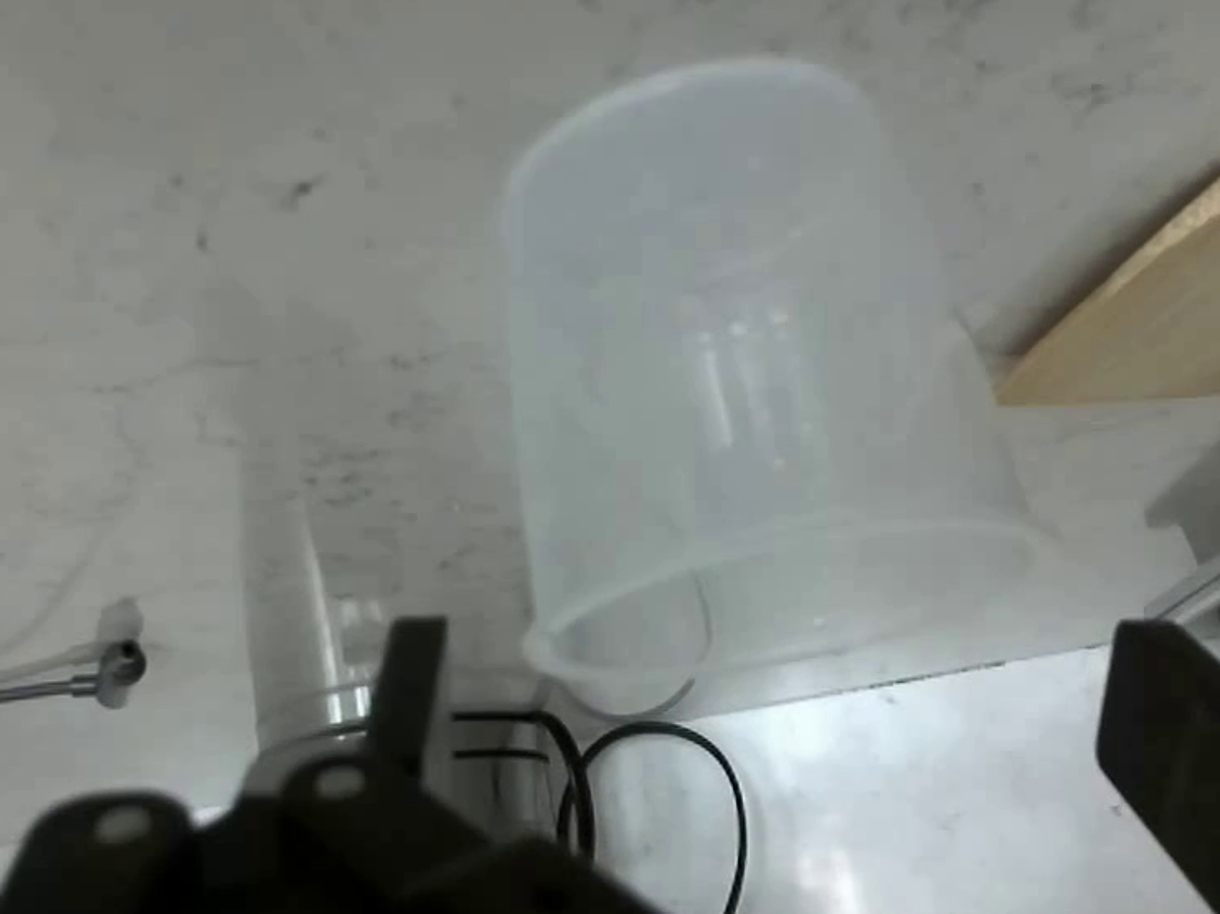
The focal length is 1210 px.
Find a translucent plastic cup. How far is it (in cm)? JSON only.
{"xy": [775, 515], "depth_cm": 12.3}
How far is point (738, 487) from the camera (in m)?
0.125
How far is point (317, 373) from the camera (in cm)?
20.8
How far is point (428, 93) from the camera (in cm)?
14.5
